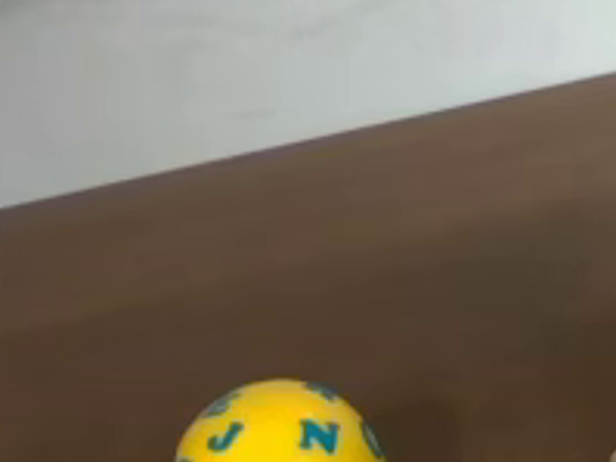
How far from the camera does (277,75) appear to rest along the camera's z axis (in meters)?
0.606

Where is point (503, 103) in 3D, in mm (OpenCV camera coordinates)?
(121, -79, 613)

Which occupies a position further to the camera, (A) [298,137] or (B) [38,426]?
(A) [298,137]

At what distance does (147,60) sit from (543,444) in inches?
13.78

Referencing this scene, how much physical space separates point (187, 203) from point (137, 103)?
0.228 ft

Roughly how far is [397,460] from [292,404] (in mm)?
77

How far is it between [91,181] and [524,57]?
273mm

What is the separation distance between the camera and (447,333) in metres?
0.421

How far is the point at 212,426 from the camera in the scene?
0.988 feet

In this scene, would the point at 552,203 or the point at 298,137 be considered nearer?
the point at 552,203

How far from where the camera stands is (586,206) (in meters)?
0.481

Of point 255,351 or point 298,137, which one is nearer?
point 255,351

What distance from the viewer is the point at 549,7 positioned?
590mm

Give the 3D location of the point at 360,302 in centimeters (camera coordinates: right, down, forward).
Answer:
(2.5, 3.2, 45.9)

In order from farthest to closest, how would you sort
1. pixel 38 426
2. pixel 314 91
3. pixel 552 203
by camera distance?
pixel 314 91 > pixel 552 203 > pixel 38 426

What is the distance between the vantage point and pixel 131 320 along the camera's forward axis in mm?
491

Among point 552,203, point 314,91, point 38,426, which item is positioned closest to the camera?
point 38,426

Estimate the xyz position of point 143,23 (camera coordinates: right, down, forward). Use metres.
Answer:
(-0.090, -0.117, 0.589)

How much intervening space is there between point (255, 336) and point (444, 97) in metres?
0.232

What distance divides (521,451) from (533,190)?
0.190m

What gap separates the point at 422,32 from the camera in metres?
0.595

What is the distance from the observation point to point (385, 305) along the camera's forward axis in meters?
0.451

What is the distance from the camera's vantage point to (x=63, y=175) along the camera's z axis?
2.072ft
